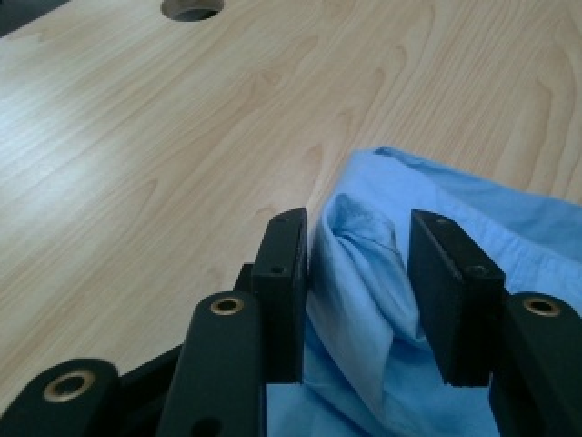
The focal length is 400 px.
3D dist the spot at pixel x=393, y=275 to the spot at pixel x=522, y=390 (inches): 2.0
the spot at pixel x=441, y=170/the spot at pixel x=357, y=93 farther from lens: spot at pixel x=357, y=93
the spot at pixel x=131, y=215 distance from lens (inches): 8.1
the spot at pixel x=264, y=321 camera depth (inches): 3.0
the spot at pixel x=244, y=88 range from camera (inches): 10.2
